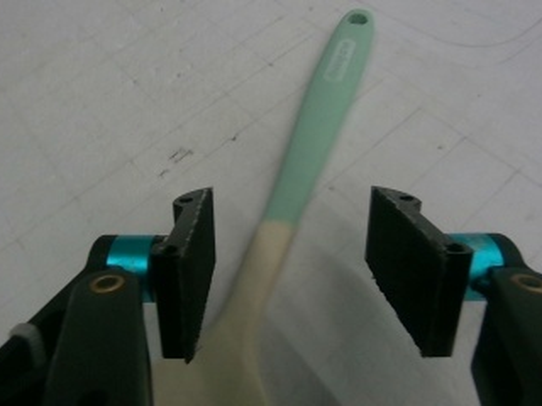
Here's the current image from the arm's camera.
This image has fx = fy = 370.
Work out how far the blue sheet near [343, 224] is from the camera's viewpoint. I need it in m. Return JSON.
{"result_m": null}
Estimate depth: the point at [395, 56]. I need it in m. Return JSON.
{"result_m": 0.149}
What's the camera's distance to the point at [261, 347], in m? Return JSON.
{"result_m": 0.100}
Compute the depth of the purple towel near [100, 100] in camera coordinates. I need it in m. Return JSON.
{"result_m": null}
